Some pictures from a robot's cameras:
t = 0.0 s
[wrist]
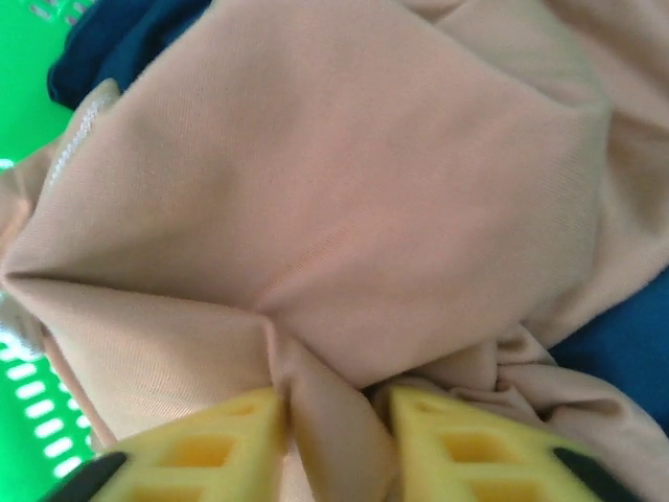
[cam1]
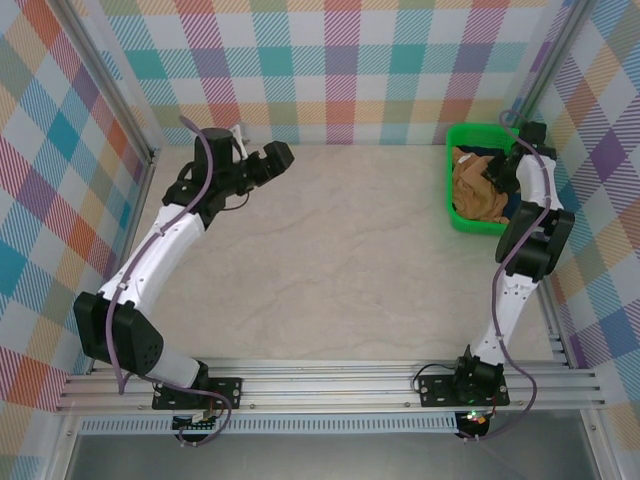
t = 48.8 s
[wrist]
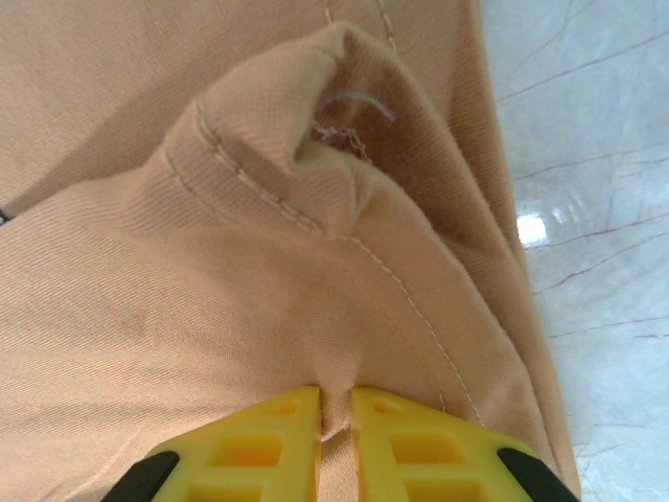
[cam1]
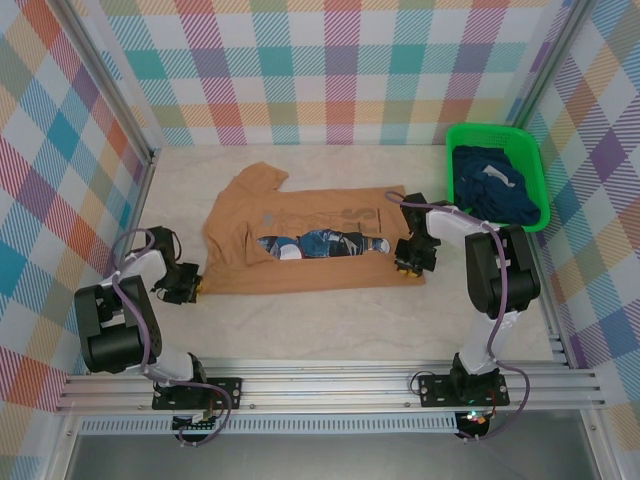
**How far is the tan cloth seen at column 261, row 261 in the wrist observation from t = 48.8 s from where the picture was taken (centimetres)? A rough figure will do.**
7 centimetres

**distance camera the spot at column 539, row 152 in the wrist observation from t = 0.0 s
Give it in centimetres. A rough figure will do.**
8 centimetres

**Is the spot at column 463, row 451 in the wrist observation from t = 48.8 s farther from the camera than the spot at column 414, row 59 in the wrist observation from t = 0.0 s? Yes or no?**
no

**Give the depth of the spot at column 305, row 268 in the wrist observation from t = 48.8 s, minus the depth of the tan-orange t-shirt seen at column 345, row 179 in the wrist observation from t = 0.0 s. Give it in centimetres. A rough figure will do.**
-3 centimetres

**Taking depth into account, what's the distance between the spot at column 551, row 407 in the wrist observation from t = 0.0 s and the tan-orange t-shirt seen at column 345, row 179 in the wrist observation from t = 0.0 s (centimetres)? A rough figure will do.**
7 centimetres

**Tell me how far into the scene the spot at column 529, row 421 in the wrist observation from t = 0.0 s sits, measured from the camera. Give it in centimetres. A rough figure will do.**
9 centimetres

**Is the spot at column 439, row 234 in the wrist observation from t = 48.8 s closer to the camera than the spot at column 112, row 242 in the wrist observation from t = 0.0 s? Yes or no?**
yes

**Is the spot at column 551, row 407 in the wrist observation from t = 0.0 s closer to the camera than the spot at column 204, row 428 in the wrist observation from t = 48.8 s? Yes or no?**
no

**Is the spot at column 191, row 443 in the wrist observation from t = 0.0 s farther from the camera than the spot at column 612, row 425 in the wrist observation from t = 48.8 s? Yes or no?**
no

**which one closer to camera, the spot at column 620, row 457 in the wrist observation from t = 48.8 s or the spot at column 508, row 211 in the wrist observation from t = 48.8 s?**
the spot at column 508, row 211 in the wrist observation from t = 48.8 s

